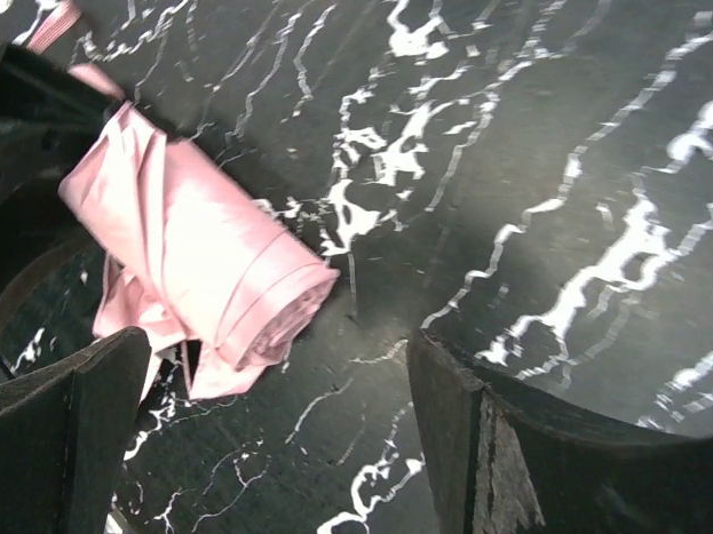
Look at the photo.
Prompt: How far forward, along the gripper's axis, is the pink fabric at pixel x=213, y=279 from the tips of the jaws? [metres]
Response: 0.049 metres

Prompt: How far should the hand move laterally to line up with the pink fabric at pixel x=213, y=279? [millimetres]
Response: Left: 27 millimetres

